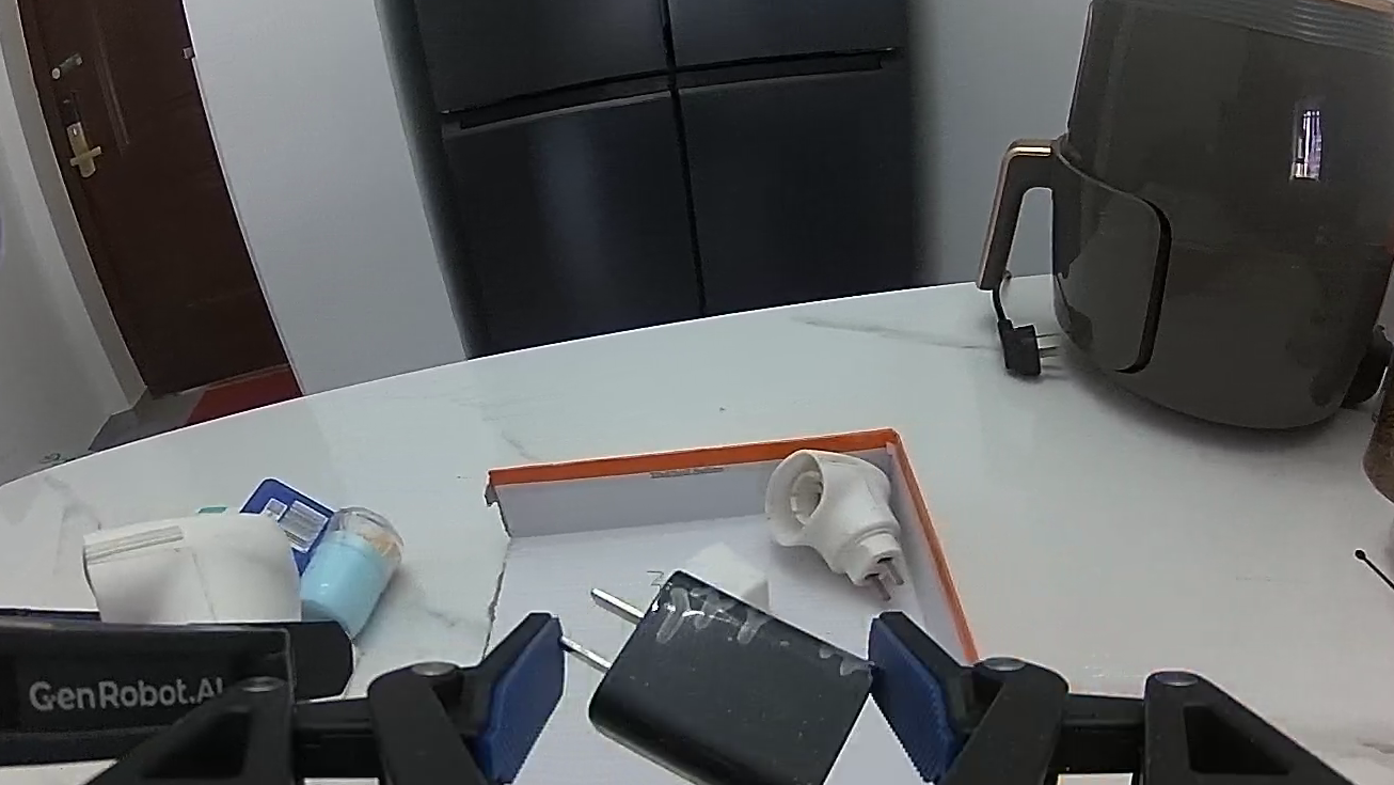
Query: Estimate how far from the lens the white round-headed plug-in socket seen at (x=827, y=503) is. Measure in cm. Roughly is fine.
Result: Approx. 38 cm.
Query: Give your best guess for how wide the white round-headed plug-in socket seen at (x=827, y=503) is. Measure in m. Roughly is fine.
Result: Approx. 0.07 m.
